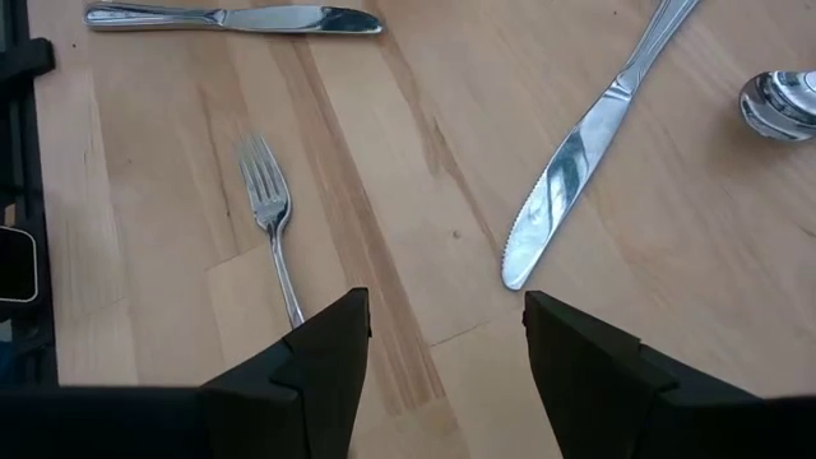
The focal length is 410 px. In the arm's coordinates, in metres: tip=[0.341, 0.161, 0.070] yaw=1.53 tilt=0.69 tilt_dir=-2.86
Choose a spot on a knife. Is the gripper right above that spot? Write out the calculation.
Knife: pixel (579, 153)
Where the gripper would land: (478, 321)
Offset right in the picture ≈ 0.050 m
Offset up in the picture ≈ 0.076 m
Picture right, in the arm's axes = (cos(yaw), sin(yaw)) = (cos(1.53), sin(1.53)) = (0.041, 0.999)
Picture up, in the arm's axes = (-sin(yaw), cos(yaw)) = (-0.999, 0.041)
Move = offset right · picture right + offset up · picture up = 0.050 · (0.041, 0.999) + 0.076 · (-0.999, 0.041) = (-0.074, 0.053) m
New position = tip + move = (0.341, 0.161) + (-0.074, 0.053) = (0.267, 0.214) m
Length of the move = √((-0.074)² + 0.053²) = 0.091 m
Lined up (within 0.02 m)? 0.091 ≥ 0.02, so no
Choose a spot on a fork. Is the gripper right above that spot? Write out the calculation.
Fork: pixel (270, 199)
Where the gripper would land: (478, 321)
Offset right in the picture ≈ -0.102 m
Offset up in the picture ≈ 0.063 m
Picture right, in the arm's axes = (cos(yaw), sin(yaw)) = (cos(1.53), sin(1.53)) = (0.041, 0.999)
Picture up, in the arm's axes = (-sin(yaw), cos(yaw)) = (-0.999, 0.041)
Move = offset right · picture right + offset up · picture up = -0.102 · (0.041, 0.999) + 0.063 · (-0.999, 0.041) = (-0.067, -0.099) m
New position = tip + move = (0.341, 0.161) + (-0.067, -0.099) = (0.274, 0.062) m
Length of the move = √((-0.067)² + (-0.099)²) = 0.120 m
Lined up (within 0.02 m)? 0.120 ≥ 0.02, so no
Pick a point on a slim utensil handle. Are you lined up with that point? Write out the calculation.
Slim utensil handle: pixel (627, 80)
Where the gripper would land: (478, 321)
Offset right in the picture ≈ 0.076 m
Offset up in the picture ≈ 0.113 m
Picture right, in the arm's axes = (cos(yaw), sin(yaw)) = (cos(1.53), sin(1.53)) = (0.041, 0.999)
Picture up, in the arm's axes = (-sin(yaw), cos(yaw)) = (-0.999, 0.041)
Move = offset right · picture right + offset up · picture up = 0.076 · (0.041, 0.999) + 0.113 · (-0.999, 0.041) = (-0.110, 0.081) m
New position = tip + move = (0.341, 0.161) + (-0.110, 0.081) = (0.231, 0.242) m
Length of the move = √((-0.110)² + 0.081²) = 0.137 m
Lined up (within 0.02 m)? 0.137 ≥ 0.02, so no
